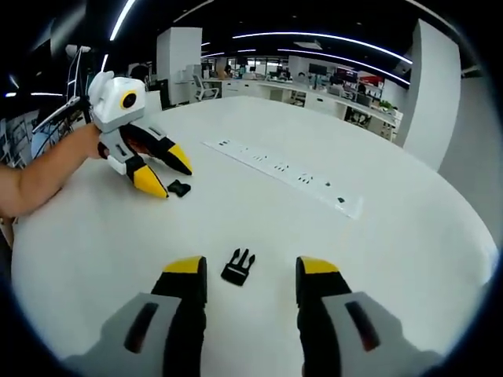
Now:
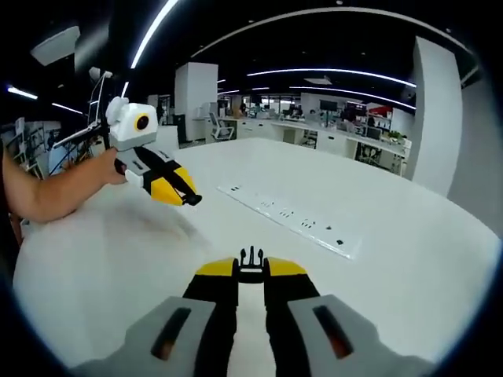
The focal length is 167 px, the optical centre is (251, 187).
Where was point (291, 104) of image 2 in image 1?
[279, 66]
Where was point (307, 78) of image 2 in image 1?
[297, 42]
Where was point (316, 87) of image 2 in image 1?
[305, 51]
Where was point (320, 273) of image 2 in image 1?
[323, 233]
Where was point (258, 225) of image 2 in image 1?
[251, 180]
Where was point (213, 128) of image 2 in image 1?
[197, 90]
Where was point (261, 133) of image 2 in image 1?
[247, 93]
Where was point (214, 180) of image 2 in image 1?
[201, 136]
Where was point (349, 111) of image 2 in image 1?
[339, 76]
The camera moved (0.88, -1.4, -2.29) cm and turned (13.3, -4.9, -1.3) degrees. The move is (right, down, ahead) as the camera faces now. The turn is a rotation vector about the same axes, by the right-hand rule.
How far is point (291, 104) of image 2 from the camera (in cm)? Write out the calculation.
In image 1: (279, 66)
Lens distortion: too large to triangulate
Depth by eye ≈ 458.2 cm
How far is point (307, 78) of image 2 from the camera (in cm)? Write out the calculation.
In image 1: (297, 42)
Lens distortion: too large to triangulate
Depth by eye ≈ 419.6 cm
